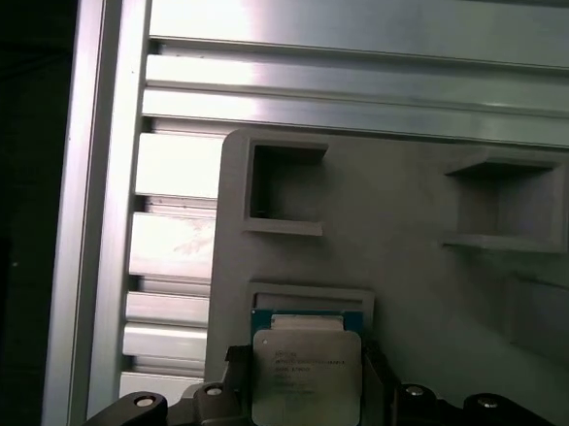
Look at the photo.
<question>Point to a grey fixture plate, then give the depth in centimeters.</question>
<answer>(391, 186), 18.6 cm</answer>
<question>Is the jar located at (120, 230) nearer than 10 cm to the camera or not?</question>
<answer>I can't tell, because I don't see any jar.</answer>
